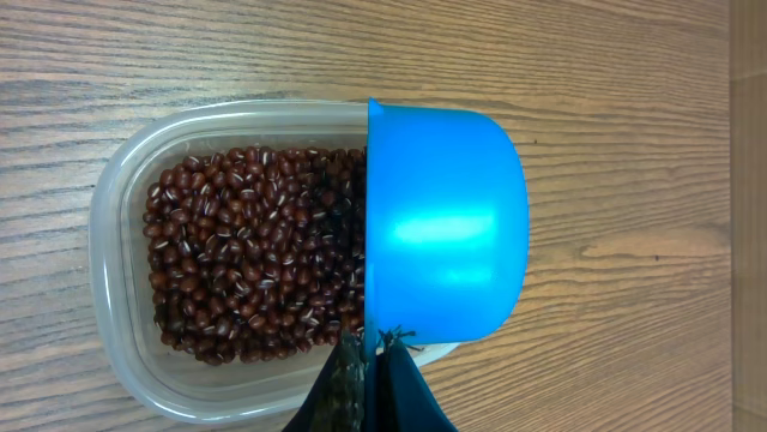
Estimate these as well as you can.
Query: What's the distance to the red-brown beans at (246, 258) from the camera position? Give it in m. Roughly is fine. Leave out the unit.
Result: 0.16
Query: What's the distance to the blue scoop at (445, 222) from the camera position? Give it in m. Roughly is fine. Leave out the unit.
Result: 0.10
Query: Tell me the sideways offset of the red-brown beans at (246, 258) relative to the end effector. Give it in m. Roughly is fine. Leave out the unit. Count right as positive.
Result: -0.06
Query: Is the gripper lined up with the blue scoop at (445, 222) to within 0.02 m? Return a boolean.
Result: False
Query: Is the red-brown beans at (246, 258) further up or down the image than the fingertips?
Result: Up
